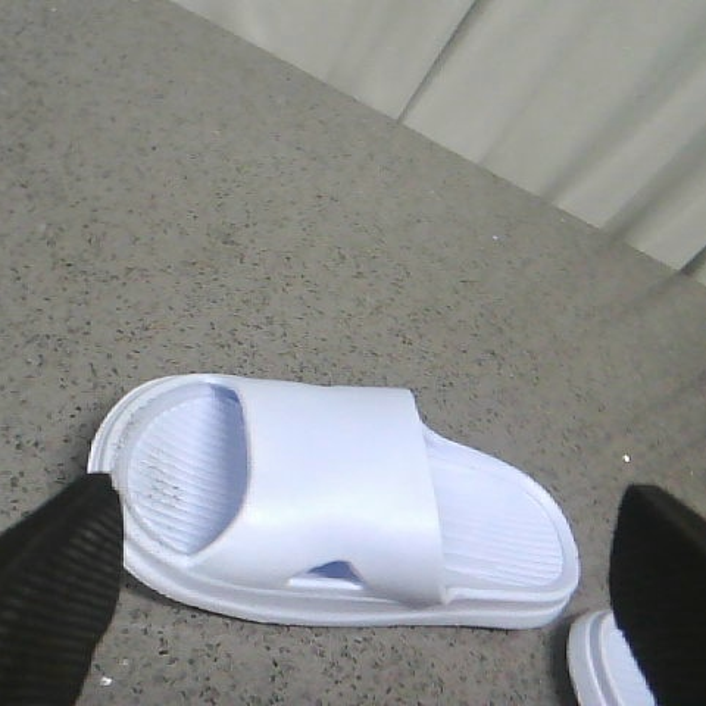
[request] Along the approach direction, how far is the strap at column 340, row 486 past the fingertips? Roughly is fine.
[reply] Roughly 13cm.
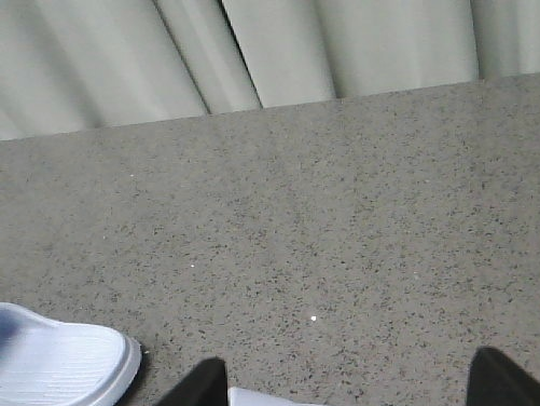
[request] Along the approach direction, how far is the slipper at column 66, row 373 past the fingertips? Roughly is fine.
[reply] Roughly 23cm.
